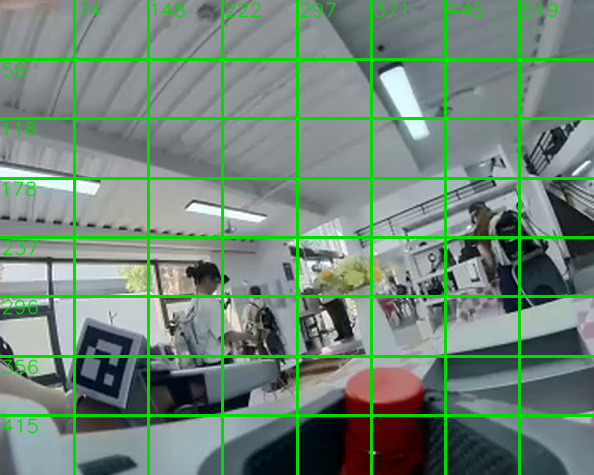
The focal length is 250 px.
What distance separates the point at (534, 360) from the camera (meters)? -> approx. 0.24 metres
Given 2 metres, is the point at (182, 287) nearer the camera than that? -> no
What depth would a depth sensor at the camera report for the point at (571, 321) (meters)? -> approx. 0.20 metres
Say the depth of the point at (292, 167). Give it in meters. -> approx. 3.47 metres
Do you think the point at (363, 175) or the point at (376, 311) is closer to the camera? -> the point at (376, 311)
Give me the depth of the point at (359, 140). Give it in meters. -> approx. 2.96 metres
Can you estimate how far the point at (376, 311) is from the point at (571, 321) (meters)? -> approx. 0.49 metres
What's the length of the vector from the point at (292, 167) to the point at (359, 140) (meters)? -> approx. 0.97 metres
